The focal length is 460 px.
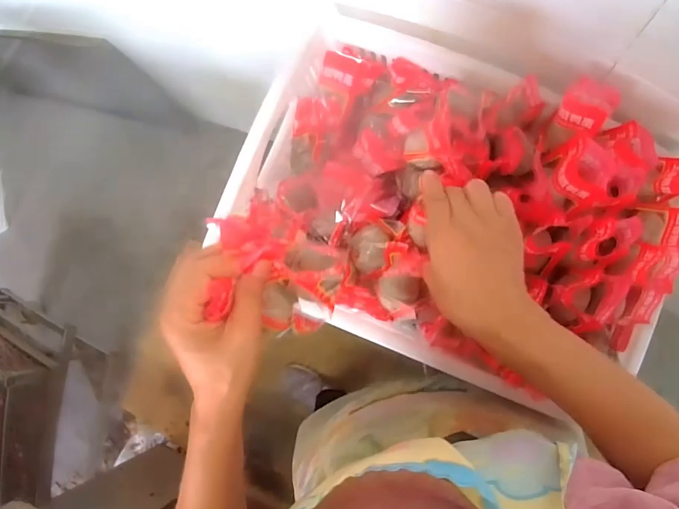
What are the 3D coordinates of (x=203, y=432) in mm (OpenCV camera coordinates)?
(-98, 126, 302)

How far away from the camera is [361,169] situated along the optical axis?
505 millimetres

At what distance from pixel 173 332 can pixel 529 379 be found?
0.821 feet

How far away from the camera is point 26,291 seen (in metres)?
1.478

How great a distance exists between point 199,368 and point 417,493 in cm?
16.4

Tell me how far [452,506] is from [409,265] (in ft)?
0.764

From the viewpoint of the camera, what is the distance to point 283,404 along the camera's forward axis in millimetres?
1166

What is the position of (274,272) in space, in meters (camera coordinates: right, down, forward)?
(-0.045, 0.012, 0.322)

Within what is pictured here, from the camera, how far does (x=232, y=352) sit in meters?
0.298

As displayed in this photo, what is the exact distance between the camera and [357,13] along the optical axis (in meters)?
0.488

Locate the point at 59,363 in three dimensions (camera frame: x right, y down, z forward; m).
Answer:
(-0.669, 0.246, 0.933)

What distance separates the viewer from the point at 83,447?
1.328 metres

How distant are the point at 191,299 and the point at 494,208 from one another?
233 millimetres

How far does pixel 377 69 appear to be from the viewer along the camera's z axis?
20.36 inches

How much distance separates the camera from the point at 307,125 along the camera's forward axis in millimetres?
550

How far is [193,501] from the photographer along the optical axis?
29.7 cm

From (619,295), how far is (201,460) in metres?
0.389
